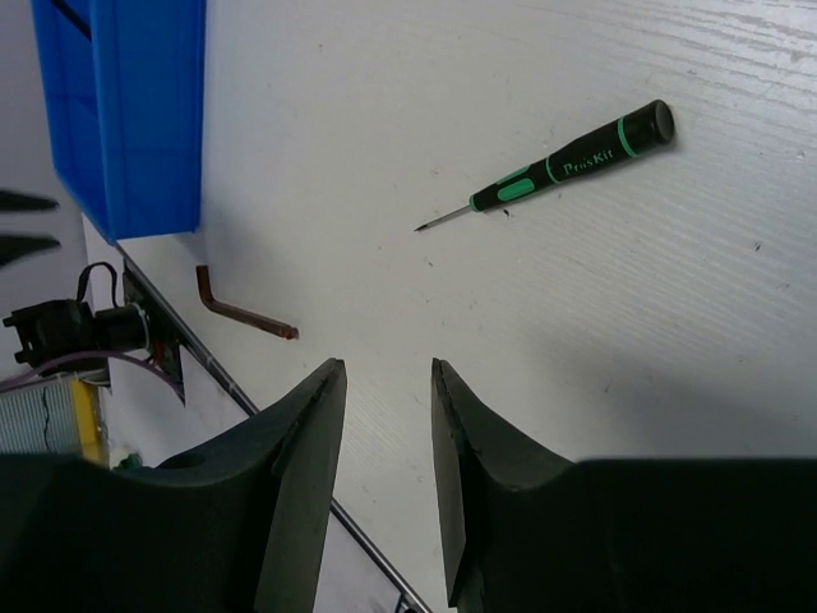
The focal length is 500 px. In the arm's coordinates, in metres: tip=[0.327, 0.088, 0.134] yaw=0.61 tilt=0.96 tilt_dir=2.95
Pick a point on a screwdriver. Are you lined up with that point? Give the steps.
Screwdriver: pixel (636, 133)
Going straight down, the gripper lands at: (580, 303)
Gap right in the image ≈ 0.025 m
Gap up in the image ≈ 0.073 m
Image right, in the arm's axes = (cos(yaw), sin(yaw)) = (cos(0.61), sin(0.61)) = (0.820, 0.573)
Image up, in the arm's axes = (-sin(yaw), cos(yaw)) = (-0.573, 0.820)
Move = gap right × image right + gap up × image up = 0.025 × (0.820, 0.573) + 0.073 × (-0.573, 0.820) = (-0.021, 0.074) m
Target = tip + move = (0.327, 0.088) + (-0.021, 0.074) = (0.306, 0.162) m
Length of the move = √((-0.021)² + 0.074²) = 0.077 m
Lined up (within 0.02 m)? 0.077 ≥ 0.02, so no
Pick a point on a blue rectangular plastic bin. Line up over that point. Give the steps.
Blue rectangular plastic bin: pixel (123, 82)
Going straight down, the gripper lands at: (580, 303)
Gap right in the image ≈ -0.370 m
Gap up in the image ≈ 0.132 m
Image right, in the arm's axes = (cos(yaw), sin(yaw)) = (cos(0.61), sin(0.61)) = (0.820, 0.573)
Image up, in the arm's axes = (-sin(yaw), cos(yaw)) = (-0.573, 0.820)
Move = gap right × image right + gap up × image up = -0.370 × (0.820, 0.573) + 0.132 × (-0.573, 0.820) = (-0.379, -0.104) m
Target = tip + move = (0.327, 0.088) + (-0.379, -0.104) = (-0.052, -0.016) m
Length of the move = √((-0.379)² + (-0.104)²) = 0.393 m
Lined up to begin with (within 0.02 m)? 0.393 ≥ 0.02, so no
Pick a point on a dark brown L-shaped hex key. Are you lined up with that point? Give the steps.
Dark brown L-shaped hex key: pixel (273, 326)
Going straight down, the gripper lands at: (580, 303)
Gap right in the image ≈ -0.273 m
Gap up in the image ≈ -0.067 m
Image right, in the arm's axes = (cos(yaw), sin(yaw)) = (cos(0.61), sin(0.61)) = (0.820, 0.573)
Image up, in the arm's axes = (-sin(yaw), cos(yaw)) = (-0.573, 0.820)
Move = gap right × image right + gap up × image up = -0.273 × (0.820, 0.573) + (-0.067) × (-0.573, 0.820) = (-0.185, -0.211) m
Target = tip + move = (0.327, 0.088) + (-0.185, -0.211) = (0.142, -0.123) m
Length of the move = √((-0.185)² + (-0.211)²) = 0.281 m
Lined up (within 0.02 m)? 0.281 ≥ 0.02, so no
